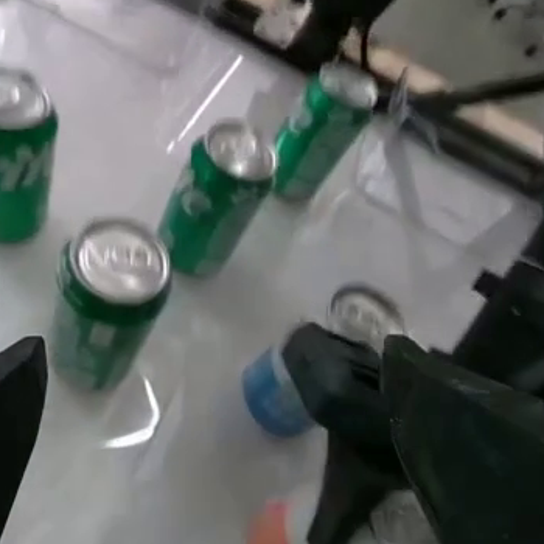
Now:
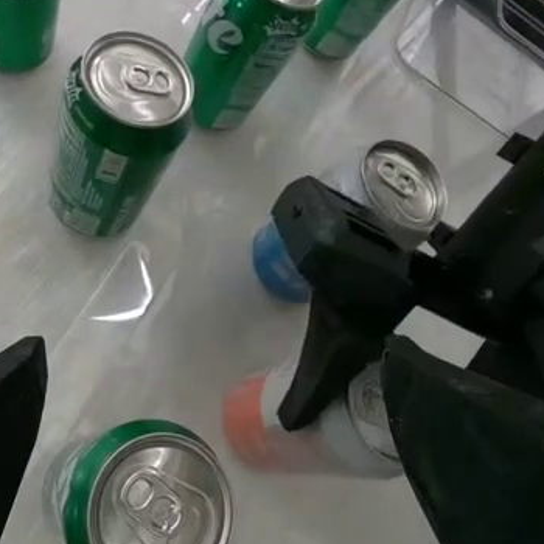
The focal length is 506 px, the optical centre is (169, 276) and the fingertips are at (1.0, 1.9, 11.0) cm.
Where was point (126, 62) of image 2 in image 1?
[109, 245]
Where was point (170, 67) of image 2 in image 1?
[147, 245]
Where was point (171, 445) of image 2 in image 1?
out of view
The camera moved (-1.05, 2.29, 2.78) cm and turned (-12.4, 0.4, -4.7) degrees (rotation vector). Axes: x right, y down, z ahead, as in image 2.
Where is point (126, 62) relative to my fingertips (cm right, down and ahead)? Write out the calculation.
In image 1: (109, 245)
Lens distortion: small
With the camera's turn undone = (109, 245) rotated by (12.4, -0.4, 4.7) degrees = (110, 127)
Disparity in y = 127 − 62 = 65 px
Pixels from centre = 127 − 276 = -149 px
Depth = (focal length × move down − pixels from centre × move ahead) ÷ disparity = (506 × 2.29 − (-149) × 2.78) ÷ 65 = (1158.74 − (-414.22)) ÷ 65 = 1572.96 ÷ 65 = 24.2 cm
Right of the camera = (x − centre x) × depth ÷ focal length = (126 − 169) × 24.2 ÷ 506 = -2.1 cm
Down from the camera = (y − centre y) × depth ÷ focal length = (62 − 276) × 24.2 ÷ 506 = -10.2 cm
From the fingertips = (right, down, depth) − fingertips = (-2.1, -10.2, 24.2) − (1.0, 1.9, 11.0) = (-3.1, -12.1, 13.2) cm
Between the fingers? no
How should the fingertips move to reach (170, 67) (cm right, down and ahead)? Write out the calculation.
In image 1: (147, 245)
Lens distortion: small
With the camera's turn undone = (147, 245) rotated by (12.4, -0.4, 4.7) degrees = (150, 130)
Disparity in y = 130 − 67 = 63 px
Pixels from centre = 130 − 276 = -146 px
Depth = (focal length × move down − pixels from centre × move ahead) ÷ disparity = (506 × 2.29 − (-146) × 2.78) ÷ 63 = (1158.74 − (-405.88)) ÷ 63 = 1564.62 ÷ 63 = 24.8 cm
Right of the camera = (x − centre x) × depth ÷ focal length = (170 − 169) × 24.8 ÷ 506 = 0.0 cm
Down from the camera = (y − centre y) × depth ÷ focal length = (67 − 276) × 24.8 ÷ 506 = -10.2 cm
From the fingertips = (right, down, depth) − fingertips = (0.0, -10.2, 24.8) − (1.0, 1.9, 11.0) = (-1.0, -12.1, 13.8) cm
Between the fingers? no
